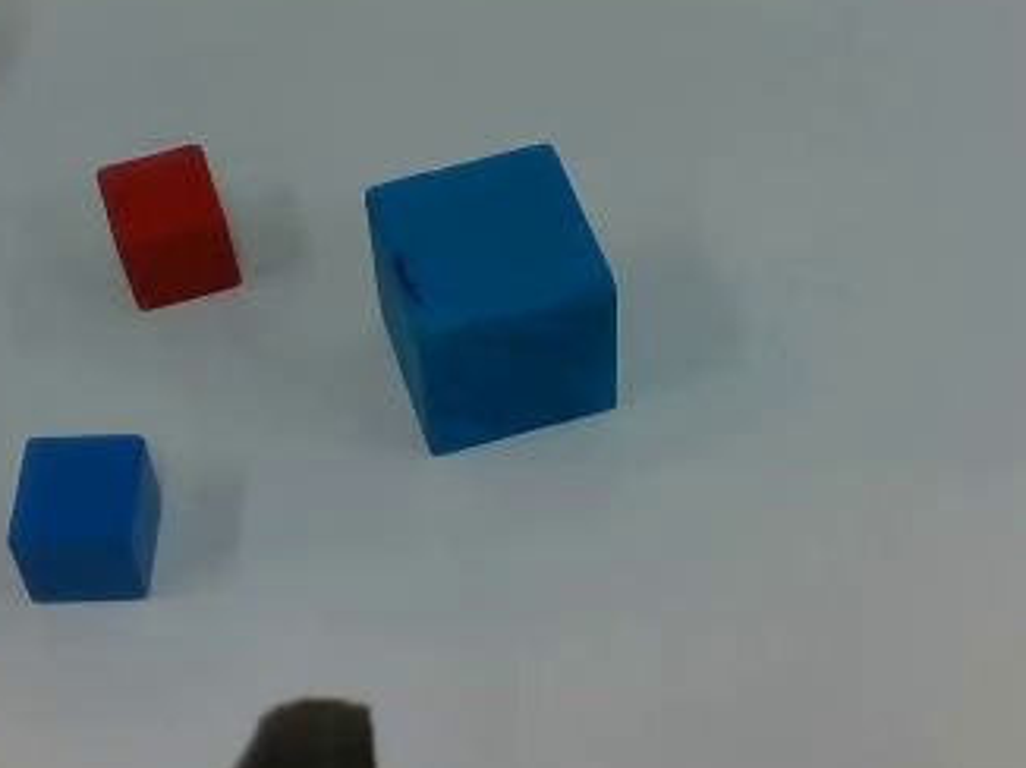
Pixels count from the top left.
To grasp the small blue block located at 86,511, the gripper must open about 1.3 inches.
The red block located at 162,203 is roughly 1.1 inches across.
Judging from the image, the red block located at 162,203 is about 1.5 inches long.
